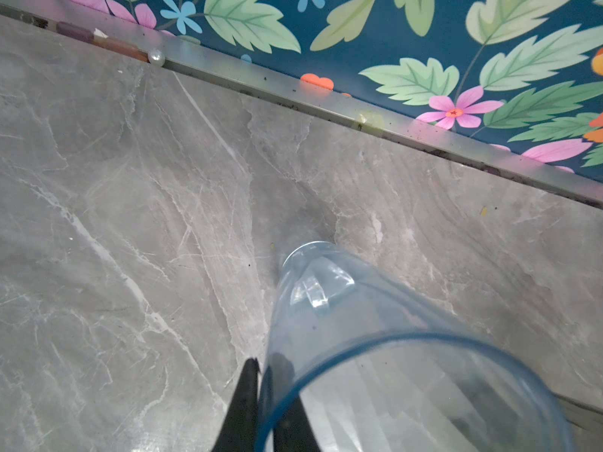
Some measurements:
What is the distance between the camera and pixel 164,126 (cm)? 19 centimetres
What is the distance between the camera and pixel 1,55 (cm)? 16 centimetres
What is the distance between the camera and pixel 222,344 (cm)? 19 centimetres
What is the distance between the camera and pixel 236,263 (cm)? 20 centimetres
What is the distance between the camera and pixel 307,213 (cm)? 22 centimetres
